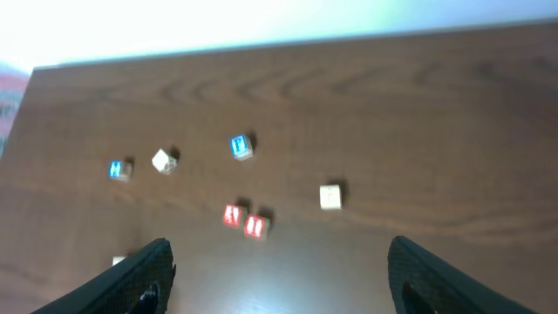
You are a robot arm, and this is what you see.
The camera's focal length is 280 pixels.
How far to the left or right of where the gripper is pointing is the red letter-I wooden cube at (256,227) in centimeters? A rough figure will do. Write numbers in words. -> left three centimetres
What's the lateral misalignment of the block at (330,191) relative to the jaws in centimeters? A rough figure will do. Write numbers in words. -> right eight centimetres
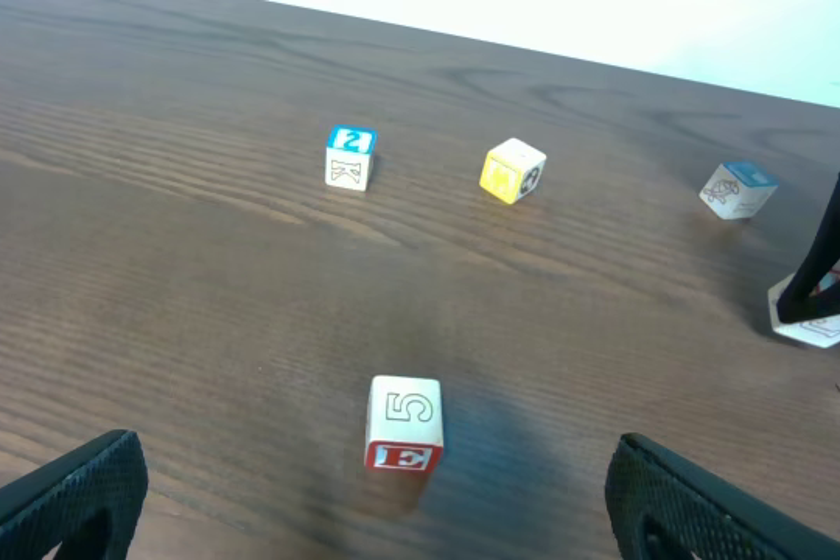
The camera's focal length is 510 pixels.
How far to the left or right of where the gripper is pointing is the cube at (736,192) in centimeters? A rough figure will do. Write numbers in words. -> right twenty-six centimetres
What's the lateral misalignment of the yellow block relative to the jaws in centimeters? A rough figure will do. Write numbers in words. -> right nine centimetres
